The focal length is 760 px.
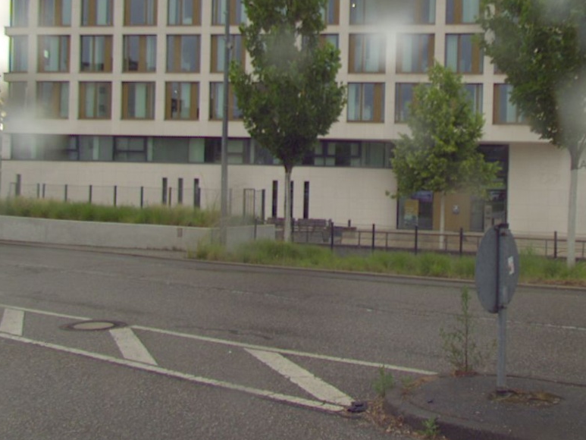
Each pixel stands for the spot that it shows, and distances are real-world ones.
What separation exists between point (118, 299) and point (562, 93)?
900cm

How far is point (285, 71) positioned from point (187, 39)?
1499 inches

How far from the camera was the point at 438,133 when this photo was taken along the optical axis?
27480 millimetres

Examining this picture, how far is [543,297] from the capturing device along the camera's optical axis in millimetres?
11709

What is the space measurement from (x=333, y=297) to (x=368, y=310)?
1540mm

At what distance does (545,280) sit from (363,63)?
39442mm

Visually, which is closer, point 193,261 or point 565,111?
point 565,111

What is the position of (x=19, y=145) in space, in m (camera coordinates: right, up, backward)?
(-20.05, 5.35, -55.84)

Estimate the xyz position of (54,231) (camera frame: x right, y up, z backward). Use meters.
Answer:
(-6.89, -0.30, -22.09)

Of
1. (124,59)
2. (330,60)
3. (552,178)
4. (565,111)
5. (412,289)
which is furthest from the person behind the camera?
(124,59)

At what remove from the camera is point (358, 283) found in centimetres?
1491

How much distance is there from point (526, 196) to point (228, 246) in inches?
1420

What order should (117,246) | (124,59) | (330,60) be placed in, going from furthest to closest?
1. (124,59)
2. (117,246)
3. (330,60)

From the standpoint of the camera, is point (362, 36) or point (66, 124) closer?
point (362, 36)

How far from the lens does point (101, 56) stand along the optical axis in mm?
54835

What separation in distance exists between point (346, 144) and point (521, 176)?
484 inches

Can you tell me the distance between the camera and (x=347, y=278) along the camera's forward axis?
1463 centimetres

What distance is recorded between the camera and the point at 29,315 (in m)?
9.77

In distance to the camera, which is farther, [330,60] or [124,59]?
[124,59]

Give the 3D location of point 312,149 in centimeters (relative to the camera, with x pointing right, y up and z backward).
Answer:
(49, 169, -1848)

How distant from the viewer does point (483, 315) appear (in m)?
9.59

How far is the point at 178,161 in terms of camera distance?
54060mm

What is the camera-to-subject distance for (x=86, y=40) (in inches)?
2156
